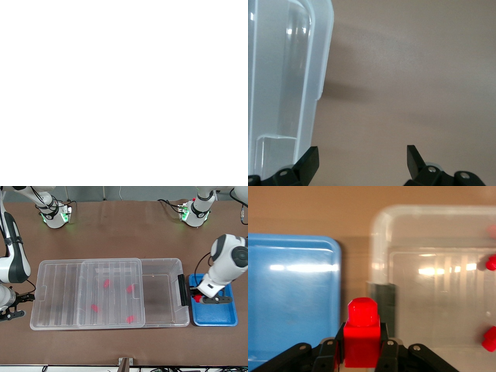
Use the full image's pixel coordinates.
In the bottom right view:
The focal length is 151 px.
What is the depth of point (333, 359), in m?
0.092
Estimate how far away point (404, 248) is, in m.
0.360
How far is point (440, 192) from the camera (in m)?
0.358
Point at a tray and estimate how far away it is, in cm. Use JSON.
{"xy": [287, 302], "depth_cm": 36.5}
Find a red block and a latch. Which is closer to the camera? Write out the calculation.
Red block: pixel (362, 335), depth ~ 13.0 cm
Latch: pixel (384, 302), depth ~ 19.8 cm
Depths: 13.0 < 19.8
Closer to the camera: red block
